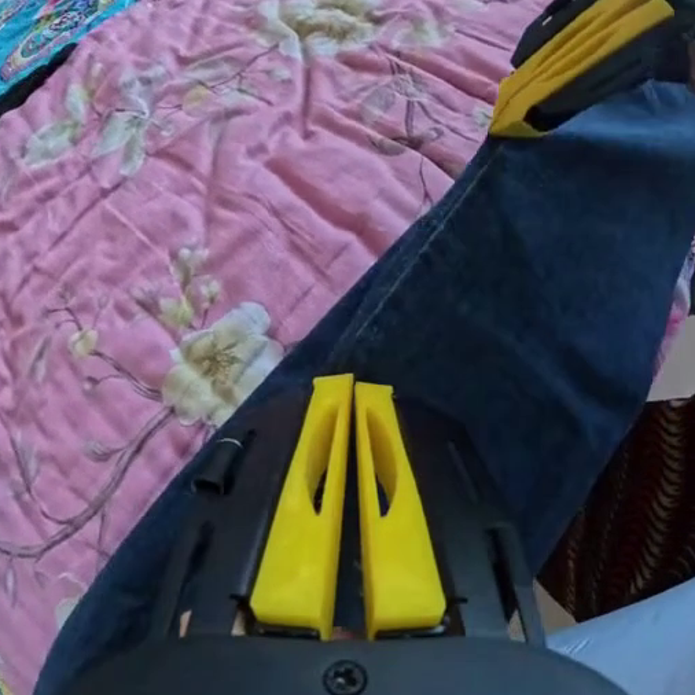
depth to the spot at pixel (179, 462):
12.0 inches
sensor-to-spot at pixel (241, 252) distance:
13.9 inches
spatial distance the spot at pixel (241, 252) to the spot at pixel (28, 216):
13.8 inches
sensor-to-spot at pixel (668, 496) distance:
15.5 inches
